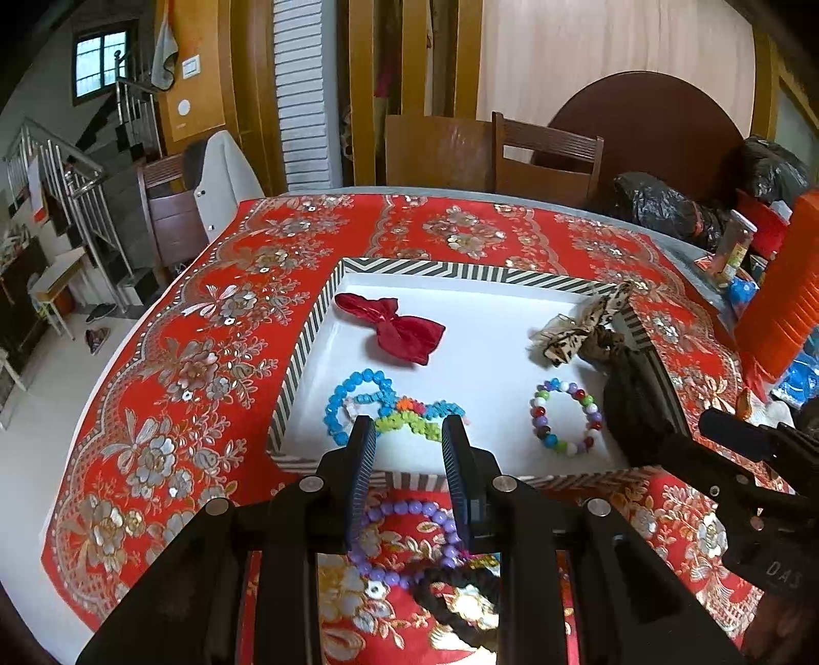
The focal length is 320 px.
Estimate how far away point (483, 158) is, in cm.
87.1
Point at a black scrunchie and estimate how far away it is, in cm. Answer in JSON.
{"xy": [465, 576], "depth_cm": 14.7}
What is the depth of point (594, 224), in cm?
52.4
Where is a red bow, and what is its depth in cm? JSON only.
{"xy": [408, 338], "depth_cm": 26.6}
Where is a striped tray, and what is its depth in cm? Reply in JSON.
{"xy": [376, 266], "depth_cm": 33.3}
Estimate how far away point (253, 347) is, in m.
0.288
